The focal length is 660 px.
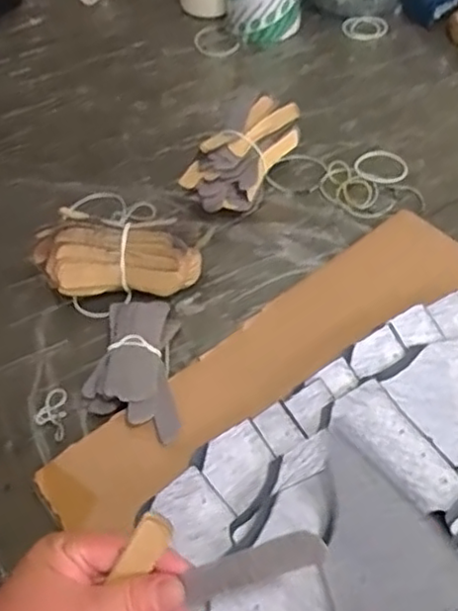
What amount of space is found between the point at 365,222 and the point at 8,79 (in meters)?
0.415

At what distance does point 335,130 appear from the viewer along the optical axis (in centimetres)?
66.0

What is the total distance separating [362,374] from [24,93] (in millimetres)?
482

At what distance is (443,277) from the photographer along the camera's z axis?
20.39 inches

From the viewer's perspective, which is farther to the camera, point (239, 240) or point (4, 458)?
point (239, 240)

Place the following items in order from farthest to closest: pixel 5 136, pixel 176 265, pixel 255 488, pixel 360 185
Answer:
pixel 5 136 > pixel 360 185 > pixel 176 265 > pixel 255 488

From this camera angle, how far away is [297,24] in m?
0.762

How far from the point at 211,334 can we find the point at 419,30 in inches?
18.04

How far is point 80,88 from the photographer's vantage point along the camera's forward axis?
0.720m

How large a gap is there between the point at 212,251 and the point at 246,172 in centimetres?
7.3

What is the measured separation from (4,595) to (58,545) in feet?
0.111

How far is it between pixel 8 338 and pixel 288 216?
25.2 centimetres

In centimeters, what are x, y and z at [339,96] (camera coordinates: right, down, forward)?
(11.6, -21.3, 69.5)

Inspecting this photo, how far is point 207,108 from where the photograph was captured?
0.697 m

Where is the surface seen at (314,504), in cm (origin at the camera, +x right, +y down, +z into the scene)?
(4.8, 11.1, 35.8)

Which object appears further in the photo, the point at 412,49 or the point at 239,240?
the point at 412,49

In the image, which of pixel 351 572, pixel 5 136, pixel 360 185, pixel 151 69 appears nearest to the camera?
pixel 351 572

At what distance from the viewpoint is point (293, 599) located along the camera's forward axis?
348 mm

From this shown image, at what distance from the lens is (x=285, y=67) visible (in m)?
0.734

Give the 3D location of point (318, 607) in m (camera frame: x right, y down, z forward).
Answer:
(0.049, 0.164, 0.344)

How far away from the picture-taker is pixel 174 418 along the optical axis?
1.469ft

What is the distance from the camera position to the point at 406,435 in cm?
41.9

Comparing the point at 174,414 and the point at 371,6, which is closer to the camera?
the point at 174,414
